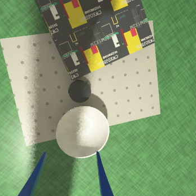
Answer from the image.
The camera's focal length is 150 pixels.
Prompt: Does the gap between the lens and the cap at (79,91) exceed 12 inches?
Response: yep

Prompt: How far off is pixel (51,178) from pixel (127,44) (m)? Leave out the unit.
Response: 0.42

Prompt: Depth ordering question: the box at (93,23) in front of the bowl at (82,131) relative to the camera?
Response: yep

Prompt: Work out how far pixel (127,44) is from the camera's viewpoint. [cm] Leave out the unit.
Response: 38

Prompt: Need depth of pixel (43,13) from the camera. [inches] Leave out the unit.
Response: 12

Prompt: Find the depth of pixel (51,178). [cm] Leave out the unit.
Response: 43

